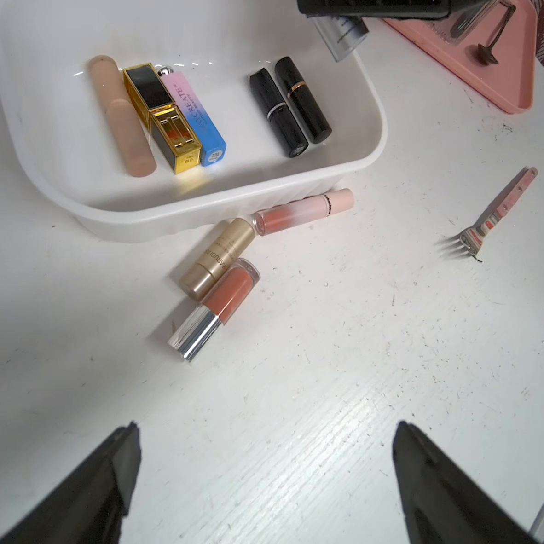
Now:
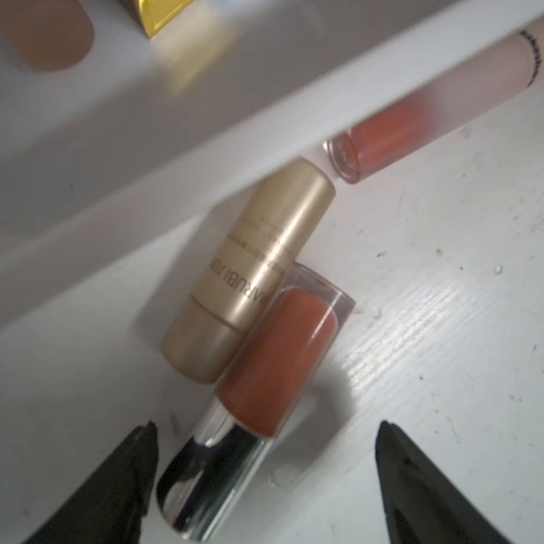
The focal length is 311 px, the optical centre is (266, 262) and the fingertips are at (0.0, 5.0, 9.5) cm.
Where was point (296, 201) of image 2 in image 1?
[241, 233]
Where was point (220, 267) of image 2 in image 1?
[209, 252]
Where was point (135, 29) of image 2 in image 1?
[169, 171]
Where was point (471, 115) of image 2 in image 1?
[308, 220]
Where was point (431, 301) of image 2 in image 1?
[296, 292]
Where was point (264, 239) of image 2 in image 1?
[228, 244]
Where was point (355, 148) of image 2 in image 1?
[263, 221]
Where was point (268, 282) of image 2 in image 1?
[228, 262]
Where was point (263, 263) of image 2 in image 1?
[226, 253]
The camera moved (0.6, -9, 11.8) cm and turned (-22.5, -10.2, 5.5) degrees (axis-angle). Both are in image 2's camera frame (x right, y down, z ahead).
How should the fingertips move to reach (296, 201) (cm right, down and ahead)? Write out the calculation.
Match in image 1: (241, 233)
Lens distortion: small
Without the rotation = (241, 233) rotated by (22.5, 10.2, -5.5) degrees = (288, 98)
Shift in y = 98 - 201 = -103 px
Pixels from centre = 98 - 262 = -164 px
Depth = (focal length * move down - pixels from centre * move ahead) / shift = (311 * (-9) - (-164) * 11.8) / (-103) = (-2799 - (-1935.2)) / (-103) = -863.8 / (-103) = 8.4 cm
Right of the camera = (x - centre x) * depth / focal length = (296 - 266) * 8.4 / 311 = 0.8 cm
Down from the camera = (y - centre y) * depth / focal length = (201 - 262) * 8.4 / 311 = -1.6 cm
Offset = (right, down, depth) - fingertips = (0.8, -1.6, 8.4) - (0.0, 5.0, 9.5) = (0.8, -6.6, -1.1) cm
Between the fingers? no
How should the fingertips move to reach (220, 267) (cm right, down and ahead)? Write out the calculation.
Match in image 1: (209, 252)
Lens distortion: small
Without the rotation = (209, 252) rotated by (22.5, 10.2, -5.5) degrees = (256, 126)
Shift in y = 126 - 267 = -141 px
Pixels from centre = 126 - 262 = -136 px
Depth = (focal length * move down - pixels from centre * move ahead) / shift = (311 * (-9) - (-136) * 11.8) / (-141) = (-2799 - (-1604.8)) / (-141) = -1194.2 / (-141) = 8.5 cm
Right of the camera = (x - centre x) * depth / focal length = (220 - 266) * 8.5 / 311 = -1.3 cm
Down from the camera = (y - centre y) * depth / focal length = (267 - 262) * 8.5 / 311 = 0.1 cm
Offset = (right, down, depth) - fingertips = (-1.3, 0.1, 8.5) - (0.0, 5.0, 9.5) = (-1.3, -4.9, -1.0) cm
Between the fingers? no
